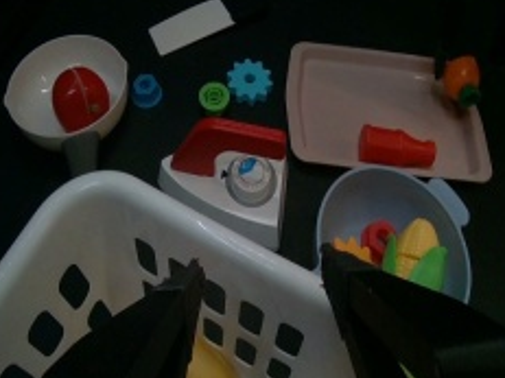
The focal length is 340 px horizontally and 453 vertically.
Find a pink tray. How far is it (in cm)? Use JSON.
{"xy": [333, 92], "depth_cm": 43.6}
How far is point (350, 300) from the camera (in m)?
0.092
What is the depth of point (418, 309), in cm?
6.9
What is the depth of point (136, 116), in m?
0.402
